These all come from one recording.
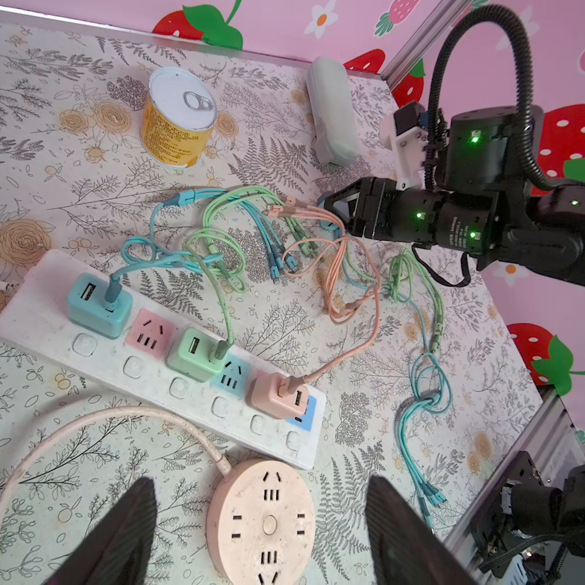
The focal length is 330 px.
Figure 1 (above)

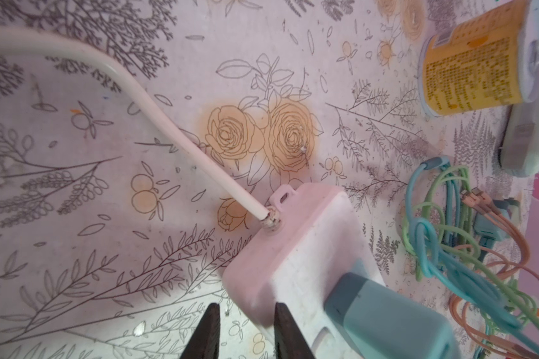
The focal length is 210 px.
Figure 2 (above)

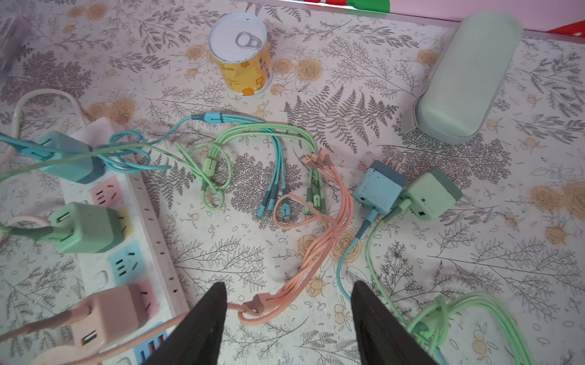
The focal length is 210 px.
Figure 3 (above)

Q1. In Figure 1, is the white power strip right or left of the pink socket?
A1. left

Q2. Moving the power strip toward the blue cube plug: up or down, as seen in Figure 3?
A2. up

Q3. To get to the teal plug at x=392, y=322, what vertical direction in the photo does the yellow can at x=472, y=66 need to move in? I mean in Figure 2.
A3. down

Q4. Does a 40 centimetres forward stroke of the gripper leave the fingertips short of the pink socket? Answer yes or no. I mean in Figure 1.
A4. no

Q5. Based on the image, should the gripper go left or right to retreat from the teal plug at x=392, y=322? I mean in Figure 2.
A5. left

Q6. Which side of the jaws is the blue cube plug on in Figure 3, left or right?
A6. right

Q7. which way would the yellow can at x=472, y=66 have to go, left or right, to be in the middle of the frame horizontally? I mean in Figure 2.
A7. left

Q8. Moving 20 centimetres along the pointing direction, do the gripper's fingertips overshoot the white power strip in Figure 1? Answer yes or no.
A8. yes

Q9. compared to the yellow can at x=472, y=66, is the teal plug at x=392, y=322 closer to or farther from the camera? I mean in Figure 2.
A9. closer

